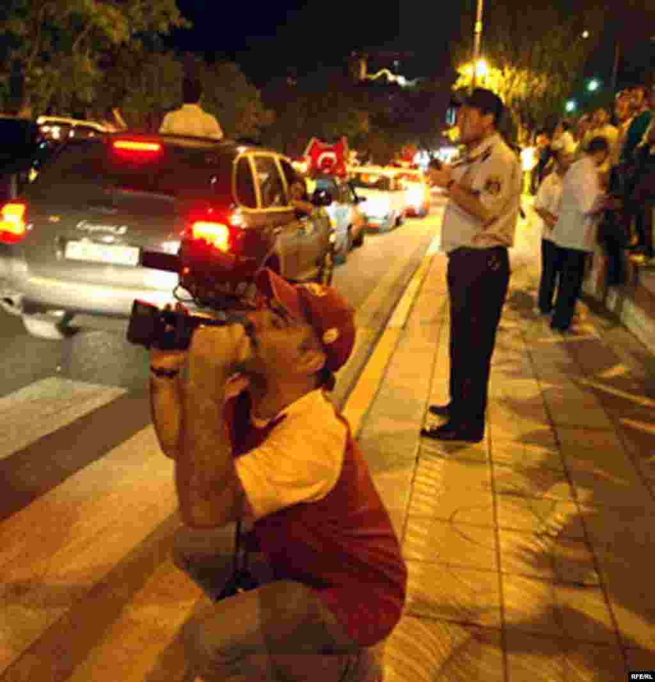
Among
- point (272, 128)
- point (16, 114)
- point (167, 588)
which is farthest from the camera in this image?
point (272, 128)

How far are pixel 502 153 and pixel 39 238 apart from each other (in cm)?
340

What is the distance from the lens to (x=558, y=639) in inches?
130

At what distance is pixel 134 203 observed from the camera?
6250 mm

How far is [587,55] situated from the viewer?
35594mm

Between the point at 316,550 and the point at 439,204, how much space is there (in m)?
34.8

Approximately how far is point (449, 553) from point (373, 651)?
1.62m

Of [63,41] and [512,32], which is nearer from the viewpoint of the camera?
[63,41]

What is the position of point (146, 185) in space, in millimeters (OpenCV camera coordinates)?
(-1341, -1150, 6438)

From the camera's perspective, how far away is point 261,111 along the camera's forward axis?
114 ft

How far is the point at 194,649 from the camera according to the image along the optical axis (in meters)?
2.30

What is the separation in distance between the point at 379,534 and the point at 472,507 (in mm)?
2260

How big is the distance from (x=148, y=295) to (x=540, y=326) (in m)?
4.40

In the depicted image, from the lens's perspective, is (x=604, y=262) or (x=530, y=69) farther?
(x=530, y=69)

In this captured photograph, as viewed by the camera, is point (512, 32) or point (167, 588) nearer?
point (167, 588)

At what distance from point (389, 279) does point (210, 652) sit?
10.8m

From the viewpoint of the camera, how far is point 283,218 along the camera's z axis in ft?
25.0

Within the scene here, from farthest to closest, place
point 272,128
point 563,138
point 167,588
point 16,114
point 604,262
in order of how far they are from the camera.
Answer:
point 272,128, point 16,114, point 563,138, point 604,262, point 167,588

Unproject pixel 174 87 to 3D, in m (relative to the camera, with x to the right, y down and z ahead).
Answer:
(-4.69, -7.78, 26.73)

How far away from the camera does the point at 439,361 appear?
7332mm

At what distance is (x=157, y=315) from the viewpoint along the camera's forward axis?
2213mm

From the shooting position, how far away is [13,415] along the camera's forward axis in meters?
5.41

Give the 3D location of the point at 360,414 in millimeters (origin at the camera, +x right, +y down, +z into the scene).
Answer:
(218, 487, 5762)
